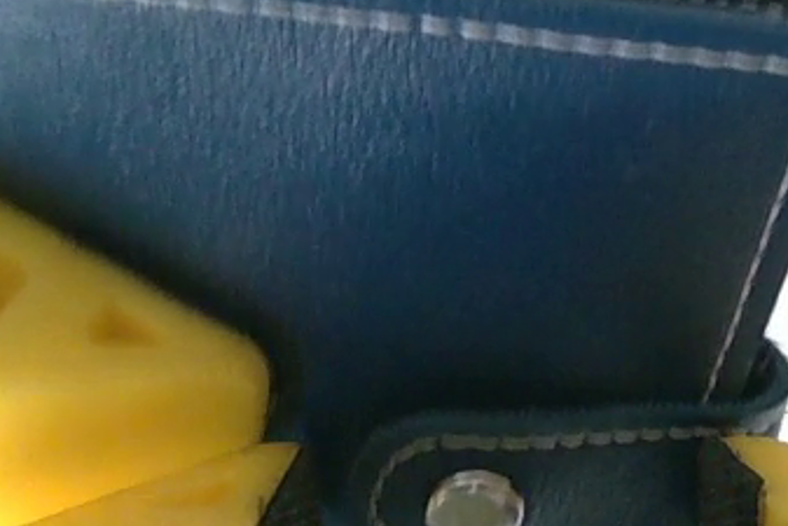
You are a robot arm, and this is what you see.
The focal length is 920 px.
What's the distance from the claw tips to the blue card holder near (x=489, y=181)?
0.034 m
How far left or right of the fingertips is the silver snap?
Left: 0.004 m
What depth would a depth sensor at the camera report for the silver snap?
0.086 m
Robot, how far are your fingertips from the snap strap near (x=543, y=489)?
0.006 m
